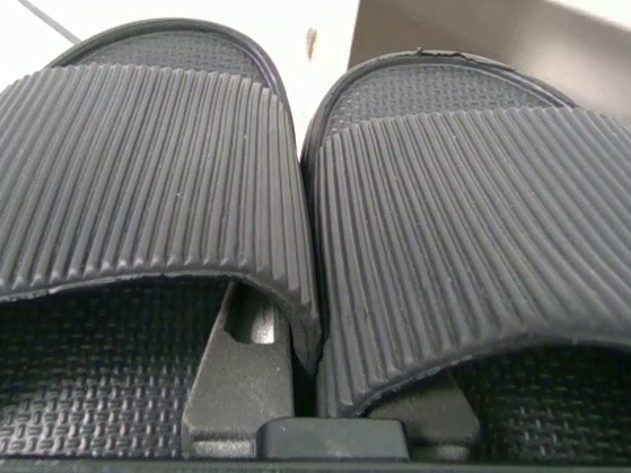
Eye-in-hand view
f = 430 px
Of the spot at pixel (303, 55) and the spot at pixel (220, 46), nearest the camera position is the spot at pixel (220, 46).
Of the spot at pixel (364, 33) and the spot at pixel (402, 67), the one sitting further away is the spot at pixel (364, 33).
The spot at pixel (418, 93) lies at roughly 12 centimetres from the camera.
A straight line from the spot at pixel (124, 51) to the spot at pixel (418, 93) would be 8 centimetres long.
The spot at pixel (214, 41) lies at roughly 13 centimetres from the camera.
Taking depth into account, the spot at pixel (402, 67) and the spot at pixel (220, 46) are 6 centimetres apart.
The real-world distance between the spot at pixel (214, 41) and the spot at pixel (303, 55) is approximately 24 centimetres.
